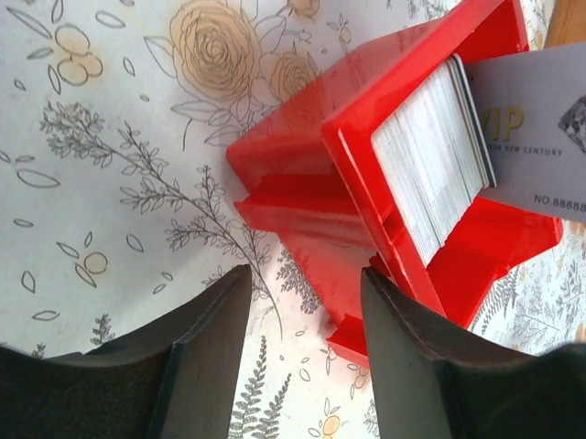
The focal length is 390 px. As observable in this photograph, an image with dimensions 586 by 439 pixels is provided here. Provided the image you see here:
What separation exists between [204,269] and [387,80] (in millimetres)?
101

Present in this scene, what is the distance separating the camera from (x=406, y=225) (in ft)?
0.395

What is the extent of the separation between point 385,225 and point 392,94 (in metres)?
0.036

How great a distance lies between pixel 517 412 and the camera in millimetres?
42

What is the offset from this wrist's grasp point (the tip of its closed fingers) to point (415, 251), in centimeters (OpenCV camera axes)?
(3.2, -1.1, -3.2)

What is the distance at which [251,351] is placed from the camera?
179 mm

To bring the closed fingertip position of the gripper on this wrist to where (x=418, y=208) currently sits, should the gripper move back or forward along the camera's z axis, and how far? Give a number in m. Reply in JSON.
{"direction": "back", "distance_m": 0.026}

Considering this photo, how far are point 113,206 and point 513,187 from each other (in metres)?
0.142

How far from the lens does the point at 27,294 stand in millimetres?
124

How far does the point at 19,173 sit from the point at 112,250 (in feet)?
0.118

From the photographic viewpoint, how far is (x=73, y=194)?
5.13 inches

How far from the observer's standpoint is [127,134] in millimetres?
139

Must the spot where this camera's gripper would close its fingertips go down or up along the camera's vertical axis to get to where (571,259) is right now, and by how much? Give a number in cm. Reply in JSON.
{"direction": "down", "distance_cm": 3.0}

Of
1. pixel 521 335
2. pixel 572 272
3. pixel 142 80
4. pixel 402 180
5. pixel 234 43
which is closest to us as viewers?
pixel 402 180

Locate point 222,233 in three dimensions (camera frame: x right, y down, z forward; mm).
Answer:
(-29, 6, 165)

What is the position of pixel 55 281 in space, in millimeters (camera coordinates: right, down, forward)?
(-76, 20, 129)

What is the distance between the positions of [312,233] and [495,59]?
90 millimetres

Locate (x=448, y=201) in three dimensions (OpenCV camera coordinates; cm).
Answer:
(5.4, -0.6, 13.4)

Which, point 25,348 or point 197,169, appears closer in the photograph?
point 25,348

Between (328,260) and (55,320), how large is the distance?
0.097m

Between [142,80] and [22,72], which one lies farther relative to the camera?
[142,80]

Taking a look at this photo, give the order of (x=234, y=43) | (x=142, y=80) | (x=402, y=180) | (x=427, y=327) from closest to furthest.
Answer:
(x=427, y=327) → (x=402, y=180) → (x=142, y=80) → (x=234, y=43)

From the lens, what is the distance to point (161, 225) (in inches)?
5.87

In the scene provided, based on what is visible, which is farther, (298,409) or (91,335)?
(298,409)

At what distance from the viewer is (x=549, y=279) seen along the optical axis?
0.429m

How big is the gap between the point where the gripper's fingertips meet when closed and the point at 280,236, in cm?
3.6

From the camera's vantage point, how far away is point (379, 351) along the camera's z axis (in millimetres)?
107
